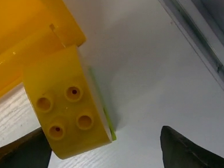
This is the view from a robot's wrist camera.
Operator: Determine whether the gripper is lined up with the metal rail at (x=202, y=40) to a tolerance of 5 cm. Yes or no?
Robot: no
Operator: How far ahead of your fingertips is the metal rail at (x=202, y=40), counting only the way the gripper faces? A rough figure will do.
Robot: approximately 8 cm
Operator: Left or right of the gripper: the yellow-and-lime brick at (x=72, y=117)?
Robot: left
